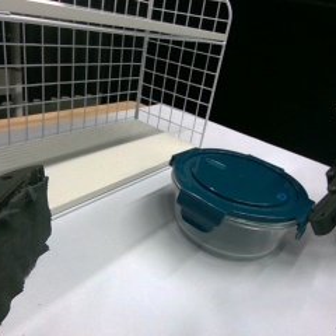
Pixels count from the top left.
- In the real world, how wide is the container at x=234, y=201 (mm)? Format: JSON
- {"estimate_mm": 132}
- I'd like the distance from the camera to the container at x=234, y=201. (Unit: mm) Format: JSON
- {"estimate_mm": 295}
